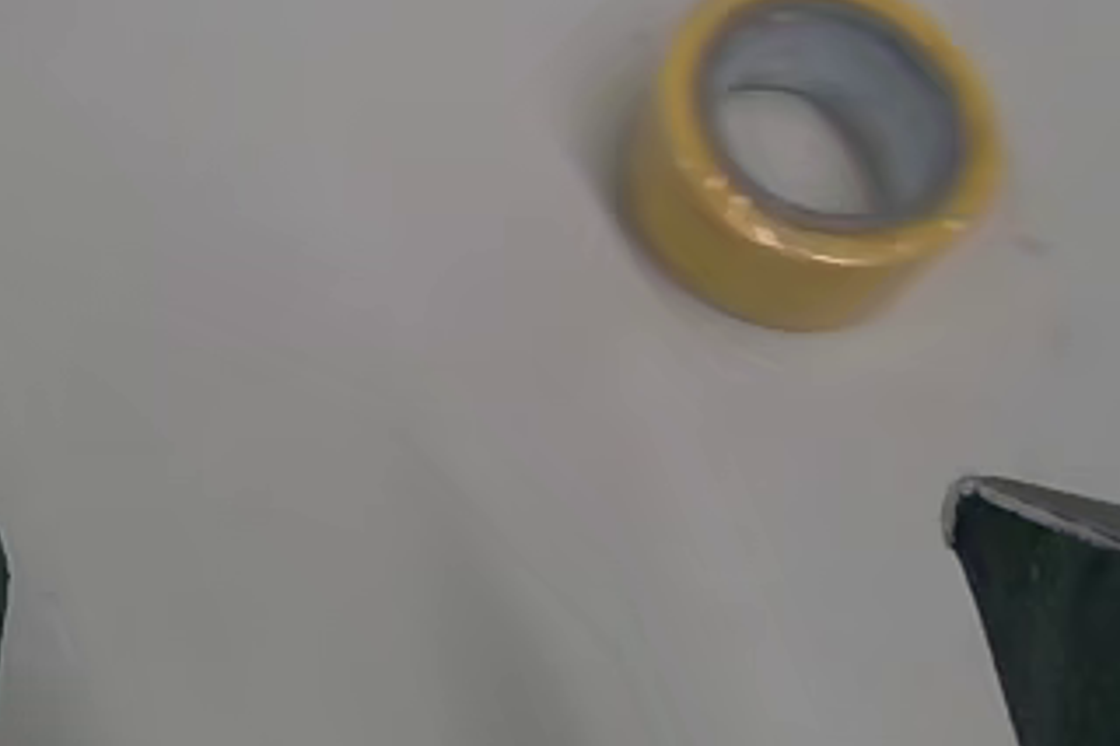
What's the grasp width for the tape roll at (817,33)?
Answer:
Around 4.9 cm across.
